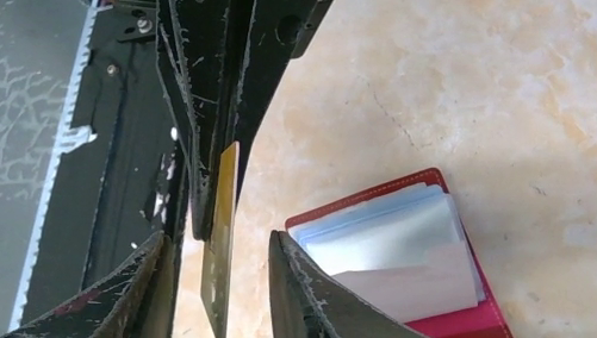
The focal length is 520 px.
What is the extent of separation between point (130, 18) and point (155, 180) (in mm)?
174

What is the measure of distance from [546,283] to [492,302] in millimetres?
30

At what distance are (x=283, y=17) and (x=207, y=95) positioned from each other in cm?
3.2

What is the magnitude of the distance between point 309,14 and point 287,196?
219 millimetres

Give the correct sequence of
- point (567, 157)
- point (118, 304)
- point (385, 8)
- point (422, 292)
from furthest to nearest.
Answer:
point (385, 8)
point (567, 157)
point (422, 292)
point (118, 304)

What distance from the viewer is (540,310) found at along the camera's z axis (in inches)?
11.38

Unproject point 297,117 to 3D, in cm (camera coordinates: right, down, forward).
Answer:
(-0.2, -3.8, 38.2)

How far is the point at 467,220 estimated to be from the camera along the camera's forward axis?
0.318 meters

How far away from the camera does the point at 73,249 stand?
0.387 meters

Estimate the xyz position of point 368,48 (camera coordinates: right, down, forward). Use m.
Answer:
(0.050, -0.089, 0.387)

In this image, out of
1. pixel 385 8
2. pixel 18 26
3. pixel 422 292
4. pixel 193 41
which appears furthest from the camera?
pixel 18 26

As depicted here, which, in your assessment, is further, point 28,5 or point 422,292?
point 28,5

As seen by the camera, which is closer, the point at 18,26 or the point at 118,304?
the point at 118,304

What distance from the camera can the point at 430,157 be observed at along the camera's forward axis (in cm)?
34.0

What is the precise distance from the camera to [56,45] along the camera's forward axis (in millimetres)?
492

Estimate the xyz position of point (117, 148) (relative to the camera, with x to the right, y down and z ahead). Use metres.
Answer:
(-0.152, -0.018, 0.418)

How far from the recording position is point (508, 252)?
0.304 metres

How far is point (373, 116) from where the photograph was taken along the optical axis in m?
0.364

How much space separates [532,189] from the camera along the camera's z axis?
1.032ft

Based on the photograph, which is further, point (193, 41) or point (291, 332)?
point (193, 41)

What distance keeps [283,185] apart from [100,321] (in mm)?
285

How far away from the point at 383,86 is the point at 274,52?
228 millimetres

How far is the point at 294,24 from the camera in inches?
5.99
